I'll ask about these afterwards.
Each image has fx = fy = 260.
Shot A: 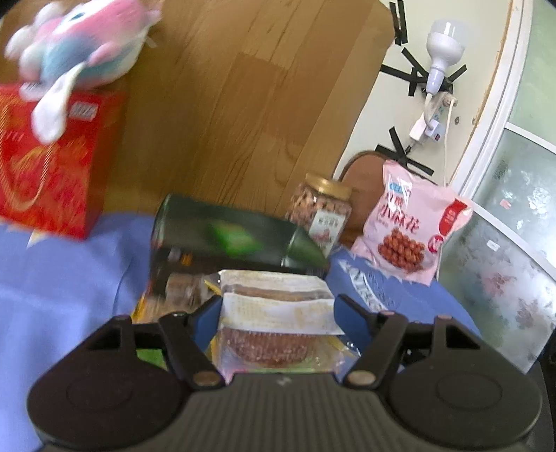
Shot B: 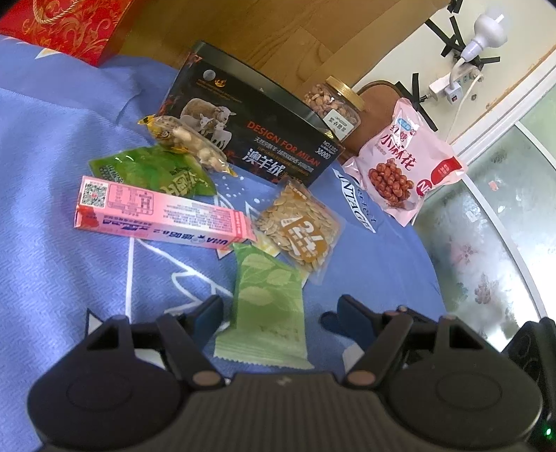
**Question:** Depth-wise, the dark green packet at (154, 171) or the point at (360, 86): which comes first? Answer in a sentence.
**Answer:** From the camera's viewpoint, the closer of the dark green packet at (154, 171) and the point at (360, 86) is the dark green packet at (154, 171).

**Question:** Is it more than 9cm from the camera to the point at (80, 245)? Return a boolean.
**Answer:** true

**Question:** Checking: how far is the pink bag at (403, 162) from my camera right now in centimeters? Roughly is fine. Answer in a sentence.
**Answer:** The camera's distance to the pink bag at (403, 162) comes out to 51cm.

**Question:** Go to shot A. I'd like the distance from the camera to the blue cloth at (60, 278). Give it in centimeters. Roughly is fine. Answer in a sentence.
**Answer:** The scene depth at the blue cloth at (60, 278) is 21cm.

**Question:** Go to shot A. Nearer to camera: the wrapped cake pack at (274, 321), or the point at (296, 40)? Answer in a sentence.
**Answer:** Comparing the wrapped cake pack at (274, 321) and the point at (296, 40), the smaller distance from the camera belongs to the wrapped cake pack at (274, 321).

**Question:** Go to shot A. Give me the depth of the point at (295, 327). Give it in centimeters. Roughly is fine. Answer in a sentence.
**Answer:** The camera sees the point at (295, 327) at a depth of 14cm.

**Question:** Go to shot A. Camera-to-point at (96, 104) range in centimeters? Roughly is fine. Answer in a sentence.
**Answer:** The image puts the point at (96, 104) at a depth of 22cm.

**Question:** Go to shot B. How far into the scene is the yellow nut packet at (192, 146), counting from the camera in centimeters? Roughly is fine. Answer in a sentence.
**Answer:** The distance between the lens and the yellow nut packet at (192, 146) is 20cm.

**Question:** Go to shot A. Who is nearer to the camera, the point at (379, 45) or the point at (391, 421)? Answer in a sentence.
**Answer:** Looking at the point at (379, 45) and the point at (391, 421), what sits nearer the lens is the point at (391, 421).

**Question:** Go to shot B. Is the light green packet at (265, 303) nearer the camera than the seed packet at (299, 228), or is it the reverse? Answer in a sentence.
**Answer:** Looking at the light green packet at (265, 303) and the seed packet at (299, 228), the camera sits closer to the light green packet.

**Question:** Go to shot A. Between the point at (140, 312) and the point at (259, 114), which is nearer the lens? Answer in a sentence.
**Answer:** Between the point at (259, 114) and the point at (140, 312), the one closer to the camera is the point at (140, 312).

